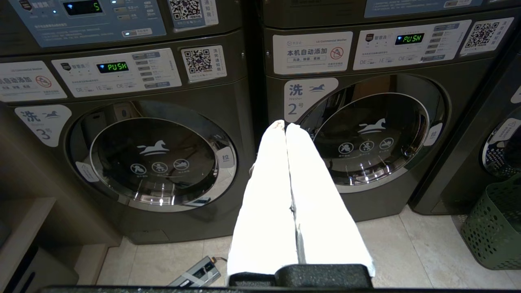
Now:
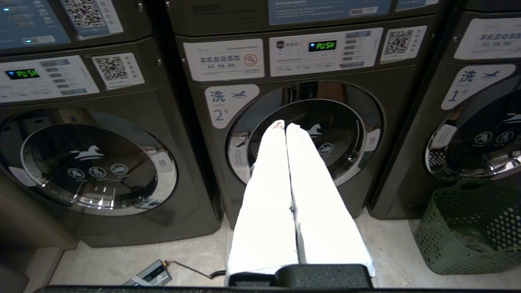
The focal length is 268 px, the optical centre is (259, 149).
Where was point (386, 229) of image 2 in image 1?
[430, 225]
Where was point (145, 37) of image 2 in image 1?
[235, 30]
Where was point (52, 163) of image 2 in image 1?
[117, 158]
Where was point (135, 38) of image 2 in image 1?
[226, 31]
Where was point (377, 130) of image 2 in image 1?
[440, 124]
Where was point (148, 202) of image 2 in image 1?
[200, 198]
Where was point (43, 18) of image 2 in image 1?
[146, 11]
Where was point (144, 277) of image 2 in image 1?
[194, 274]
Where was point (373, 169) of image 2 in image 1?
[426, 164]
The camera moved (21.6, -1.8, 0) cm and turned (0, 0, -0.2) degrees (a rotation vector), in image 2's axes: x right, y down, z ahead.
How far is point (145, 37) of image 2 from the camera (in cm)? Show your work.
Same point in image 1: (235, 30)
Lens distortion: small
Without the rotation = (235, 30) rotated by (0, 0, 0.2) degrees = (235, 30)
Disparity in x = 235 - 145 = 90 px
Pixels from centre = 235 - 259 = -24 px
Depth = (focal length * move right - pixels from centre * move ahead) / disparity = (268 * 21.6 - (-24) * 0) / 90 = (5788.8 - 0) / 90 = 5788.8 / 90 = 64.3 cm
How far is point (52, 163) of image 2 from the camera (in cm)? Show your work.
Same point in image 1: (117, 158)
Lens distortion: small
Without the rotation = (117, 158) rotated by (0, 0, 0.2) degrees = (117, 158)
Disparity in x = 117 - 52 = 65 px
Pixels from centre = 117 - 259 = -142 px
Depth = (focal length * move right - pixels from centre * move ahead) / disparity = (268 * 21.6 - (-142) * 0) / 65 = (5788.8 - 0) / 65 = 5788.8 / 65 = 89.1 cm
